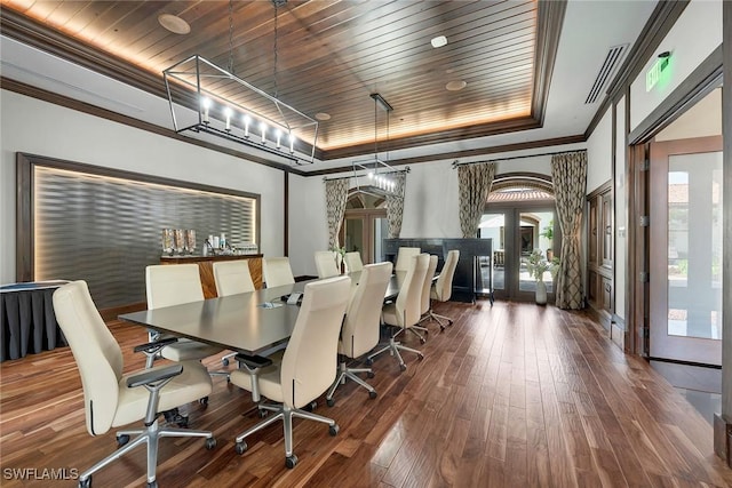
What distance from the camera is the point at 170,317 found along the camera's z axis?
2180 millimetres

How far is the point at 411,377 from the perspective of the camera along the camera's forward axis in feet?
9.33

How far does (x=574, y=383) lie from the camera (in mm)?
2676

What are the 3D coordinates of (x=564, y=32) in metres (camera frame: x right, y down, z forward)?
(1.69, -1.80, 2.63)

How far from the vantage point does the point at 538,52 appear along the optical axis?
305 cm

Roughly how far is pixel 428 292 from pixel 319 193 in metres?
5.08

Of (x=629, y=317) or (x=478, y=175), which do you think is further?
(x=478, y=175)

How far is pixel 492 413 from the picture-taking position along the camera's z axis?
2.24m

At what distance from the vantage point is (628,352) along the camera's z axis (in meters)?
3.32

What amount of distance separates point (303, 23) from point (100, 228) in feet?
13.3

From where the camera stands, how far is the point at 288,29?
2916 millimetres

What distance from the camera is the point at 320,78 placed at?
12.7ft

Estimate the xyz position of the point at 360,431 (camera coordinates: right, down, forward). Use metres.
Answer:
(-0.03, 1.24, 2.04)

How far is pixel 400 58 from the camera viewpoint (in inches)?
134

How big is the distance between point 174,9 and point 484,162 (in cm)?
534

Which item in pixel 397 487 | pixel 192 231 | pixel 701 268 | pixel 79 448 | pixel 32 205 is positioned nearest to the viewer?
pixel 397 487

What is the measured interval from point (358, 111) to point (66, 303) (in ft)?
14.7

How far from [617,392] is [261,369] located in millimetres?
2782

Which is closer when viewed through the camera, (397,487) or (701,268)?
(397,487)

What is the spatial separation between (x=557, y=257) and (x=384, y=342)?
4035mm

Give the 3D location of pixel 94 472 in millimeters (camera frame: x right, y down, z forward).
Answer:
(-1433, 1207, 1629)

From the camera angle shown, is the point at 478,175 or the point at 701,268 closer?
the point at 701,268

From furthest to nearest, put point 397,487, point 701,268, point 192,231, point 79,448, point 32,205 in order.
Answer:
point 192,231 > point 32,205 > point 701,268 > point 79,448 > point 397,487
